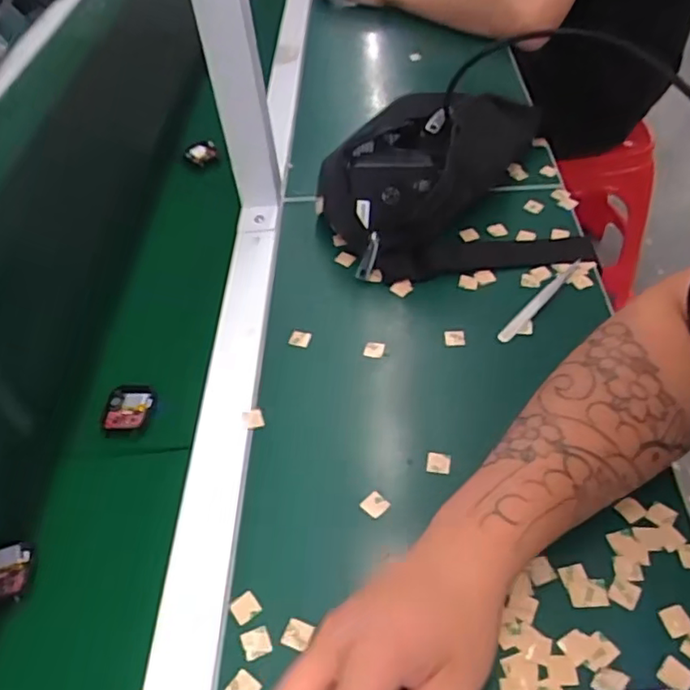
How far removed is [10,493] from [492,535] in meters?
0.728

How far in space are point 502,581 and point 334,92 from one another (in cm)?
91.4

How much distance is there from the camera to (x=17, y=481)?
2.766 feet

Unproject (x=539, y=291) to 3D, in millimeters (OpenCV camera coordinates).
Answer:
(174, -48, 552)

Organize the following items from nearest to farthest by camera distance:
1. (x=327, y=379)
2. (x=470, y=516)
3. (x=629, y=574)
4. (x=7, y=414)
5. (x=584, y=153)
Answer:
1. (x=470, y=516)
2. (x=629, y=574)
3. (x=327, y=379)
4. (x=7, y=414)
5. (x=584, y=153)

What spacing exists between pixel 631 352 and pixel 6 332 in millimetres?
771

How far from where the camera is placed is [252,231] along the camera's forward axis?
636 millimetres

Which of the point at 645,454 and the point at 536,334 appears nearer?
the point at 645,454

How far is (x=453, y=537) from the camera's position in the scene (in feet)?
1.107

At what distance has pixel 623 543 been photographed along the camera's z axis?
39.5cm

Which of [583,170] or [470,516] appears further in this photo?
[583,170]

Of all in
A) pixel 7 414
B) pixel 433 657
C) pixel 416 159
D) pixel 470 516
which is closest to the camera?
pixel 433 657

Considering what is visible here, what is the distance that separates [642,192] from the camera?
1.379 metres

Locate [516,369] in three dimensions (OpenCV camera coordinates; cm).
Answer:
(14.4, 2.1, 51.6)

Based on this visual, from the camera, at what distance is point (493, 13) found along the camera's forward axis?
1.012 m

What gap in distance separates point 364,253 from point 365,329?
3.17 inches

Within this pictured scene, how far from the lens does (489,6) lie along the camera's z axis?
3.265ft

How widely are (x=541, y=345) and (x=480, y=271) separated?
96 mm

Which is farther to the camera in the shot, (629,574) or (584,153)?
(584,153)

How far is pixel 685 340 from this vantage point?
0.394 metres

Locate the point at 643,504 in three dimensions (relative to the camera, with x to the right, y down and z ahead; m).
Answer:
(0.199, 0.106, 0.411)

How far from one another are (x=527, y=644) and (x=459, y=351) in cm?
23.2

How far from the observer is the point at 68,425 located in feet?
2.890
